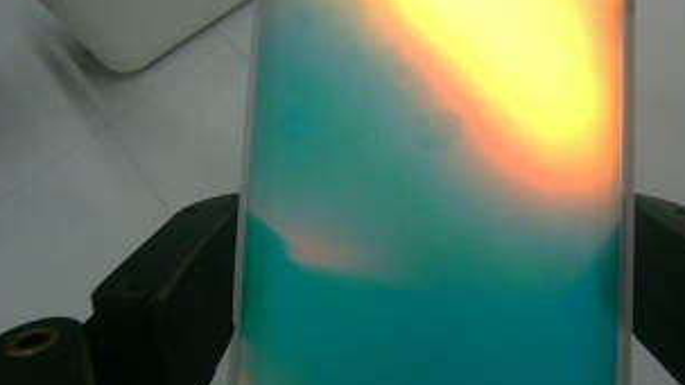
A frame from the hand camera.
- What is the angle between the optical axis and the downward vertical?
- 34 deg
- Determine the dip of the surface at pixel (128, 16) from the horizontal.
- 88 deg
